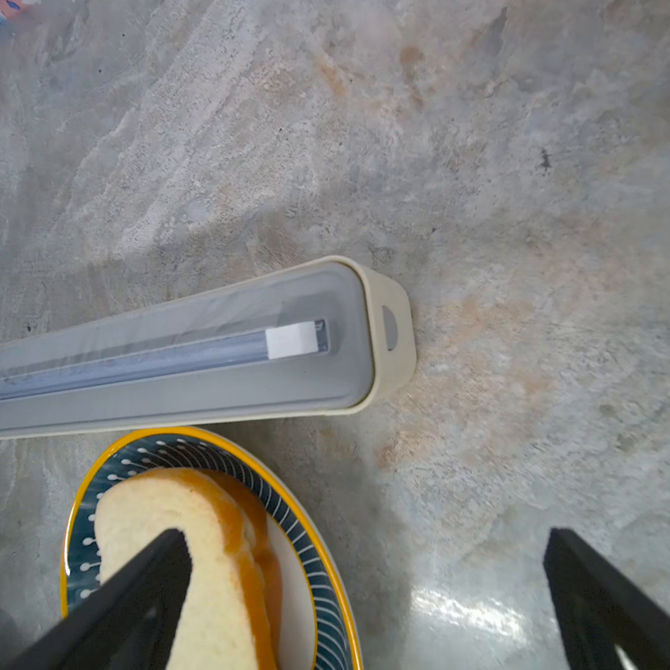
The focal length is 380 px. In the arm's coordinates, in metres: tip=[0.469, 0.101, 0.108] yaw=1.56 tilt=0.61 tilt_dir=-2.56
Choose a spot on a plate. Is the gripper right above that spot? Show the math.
Plate: pixel (317, 633)
Going straight down, the gripper lands at: (446, 453)
Offset right in the picture ≈ -0.063 m
Offset up in the picture ≈ -0.090 m
Picture right, in the arm's axes = (cos(yaw), sin(yaw)) = (cos(1.56), sin(1.56)) = (0.011, 1.000)
Picture up, in the arm's axes = (-sin(yaw), cos(yaw)) = (-1.000, 0.011)
Move = offset right * picture right + offset up * picture up = -0.063 * (0.011, 1.000) + (-0.090) * (-1.000, 0.011) = (0.089, -0.064) m
Target = tip + move = (0.469, 0.101) + (0.089, -0.064) = (0.558, 0.037) m
Length of the move = sqrt(0.089^2 + (-0.064)^2) = 0.110 m
Lined up (within 0.02 m)? 0.110 >= 0.02, so no
